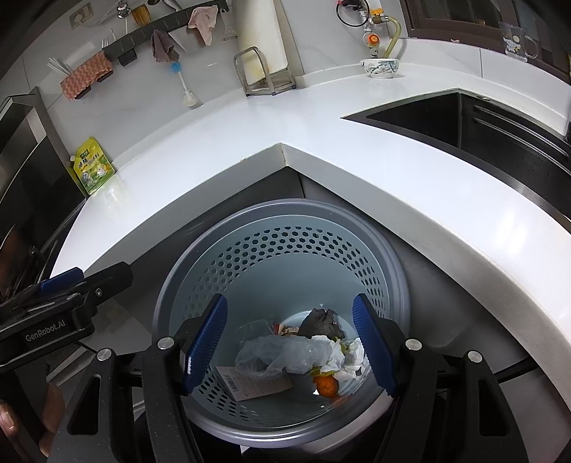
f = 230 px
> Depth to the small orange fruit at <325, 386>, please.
314 millimeters
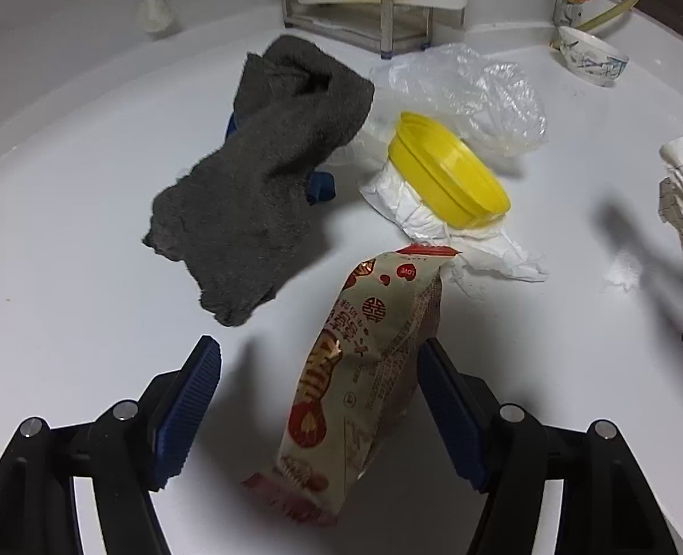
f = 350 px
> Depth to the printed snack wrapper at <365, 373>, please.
117 millimeters
